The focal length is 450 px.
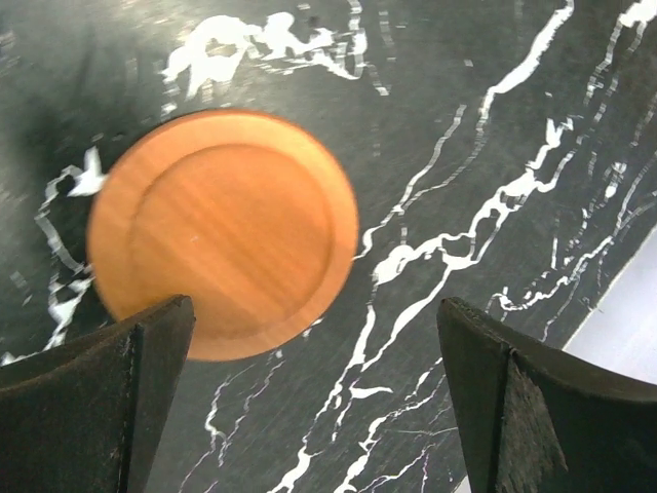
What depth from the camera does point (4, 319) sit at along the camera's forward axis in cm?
13.8

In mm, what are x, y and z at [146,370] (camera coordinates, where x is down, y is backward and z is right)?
(32, -114, -47)

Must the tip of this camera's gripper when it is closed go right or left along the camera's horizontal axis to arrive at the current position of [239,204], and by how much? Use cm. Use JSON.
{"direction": "left", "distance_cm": 2.4}

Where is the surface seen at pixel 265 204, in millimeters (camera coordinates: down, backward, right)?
(-14, -151, -21)

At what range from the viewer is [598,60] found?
197mm

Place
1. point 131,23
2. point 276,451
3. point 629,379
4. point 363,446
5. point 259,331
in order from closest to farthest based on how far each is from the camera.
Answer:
point 629,379 < point 131,23 < point 259,331 < point 276,451 < point 363,446

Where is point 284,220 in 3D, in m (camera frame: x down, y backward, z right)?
(-0.009, -0.156, -0.015)

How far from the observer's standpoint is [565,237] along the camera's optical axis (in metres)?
0.228

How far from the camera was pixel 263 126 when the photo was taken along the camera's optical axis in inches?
5.60

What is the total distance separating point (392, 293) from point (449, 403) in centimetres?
8.4

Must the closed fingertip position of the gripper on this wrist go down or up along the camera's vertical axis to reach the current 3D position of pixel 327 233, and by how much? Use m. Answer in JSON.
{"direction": "up", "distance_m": 0.024}

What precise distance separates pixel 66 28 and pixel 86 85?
0.049 ft

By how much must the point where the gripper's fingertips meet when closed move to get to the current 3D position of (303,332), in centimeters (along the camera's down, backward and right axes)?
(1.6, -3.5, -0.5)

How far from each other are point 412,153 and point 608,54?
108 millimetres

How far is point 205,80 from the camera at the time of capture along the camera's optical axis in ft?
0.452

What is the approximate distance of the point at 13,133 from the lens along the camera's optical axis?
12.3 cm

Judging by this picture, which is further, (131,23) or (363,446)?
(363,446)

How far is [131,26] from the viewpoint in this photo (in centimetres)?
12.6

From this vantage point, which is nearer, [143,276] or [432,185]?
[143,276]

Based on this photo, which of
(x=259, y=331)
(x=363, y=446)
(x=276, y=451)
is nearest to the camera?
(x=259, y=331)

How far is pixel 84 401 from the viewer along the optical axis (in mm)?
86

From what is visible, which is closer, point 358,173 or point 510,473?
point 510,473

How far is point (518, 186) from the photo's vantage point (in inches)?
7.99

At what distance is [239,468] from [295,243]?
10.9cm

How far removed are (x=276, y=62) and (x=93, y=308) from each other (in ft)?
0.330

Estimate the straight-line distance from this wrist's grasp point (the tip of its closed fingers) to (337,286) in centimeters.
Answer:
2.5

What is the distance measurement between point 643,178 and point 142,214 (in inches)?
9.83
